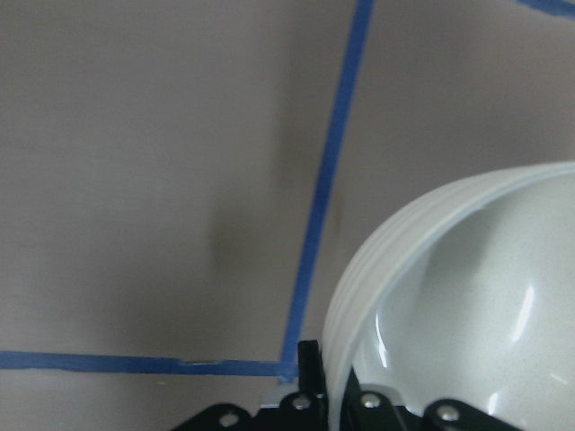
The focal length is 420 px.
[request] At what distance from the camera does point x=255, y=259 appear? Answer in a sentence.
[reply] The range from the camera to point x=255, y=259 is 23.9 cm.
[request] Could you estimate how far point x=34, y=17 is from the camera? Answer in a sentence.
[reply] The estimated depth of point x=34, y=17 from the camera is 19.2 cm.
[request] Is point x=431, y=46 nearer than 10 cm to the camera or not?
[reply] Nope.
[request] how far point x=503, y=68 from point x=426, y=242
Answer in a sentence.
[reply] The distance from point x=503, y=68 to point x=426, y=242 is 18.2 cm.
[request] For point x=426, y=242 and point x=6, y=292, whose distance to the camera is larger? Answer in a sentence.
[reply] Comparing how far point x=426, y=242 and point x=6, y=292 are from the camera, the farther is point x=6, y=292.
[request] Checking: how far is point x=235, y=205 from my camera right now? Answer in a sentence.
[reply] Point x=235, y=205 appears at a camera distance of 23.0 cm.
